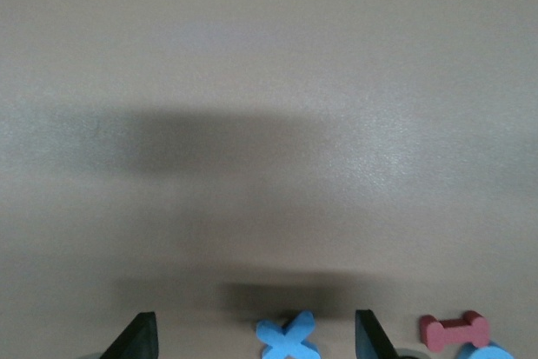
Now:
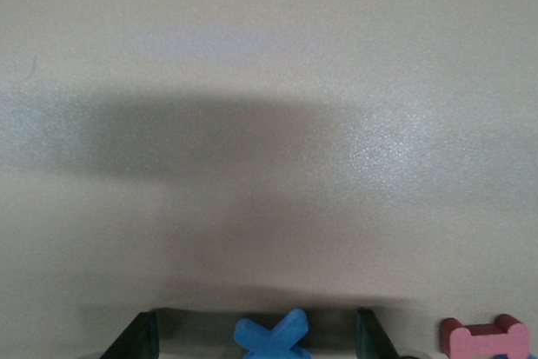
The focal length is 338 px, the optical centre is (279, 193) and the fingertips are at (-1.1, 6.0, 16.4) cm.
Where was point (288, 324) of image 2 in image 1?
[299, 323]
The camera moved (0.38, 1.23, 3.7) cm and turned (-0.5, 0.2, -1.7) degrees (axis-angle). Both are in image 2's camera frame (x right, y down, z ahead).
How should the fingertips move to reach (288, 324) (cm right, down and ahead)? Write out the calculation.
Match in image 1: (299, 323)
Lens distortion: small
Corrected for the turn = (299, 323) rotated by (0.5, -0.2, 1.7) degrees = (294, 320)
Disparity in x = 294 - 288 = 6 px, too small to triangulate
Depth by eye ~ 13.6 cm
Right of the camera = (x - centre x) * depth / focal length = (288 - 279) * 13.6 / 338 = 0.4 cm
Down from the camera = (y - centre y) * depth / focal length = (324 - 193) * 13.6 / 338 = 5.3 cm
Offset = (right, down, depth) - fingertips = (0.4, 5.3, 13.6) - (-1.1, 6.0, 16.4) = (1.5, -0.7, -2.8) cm
Between the fingers? maybe
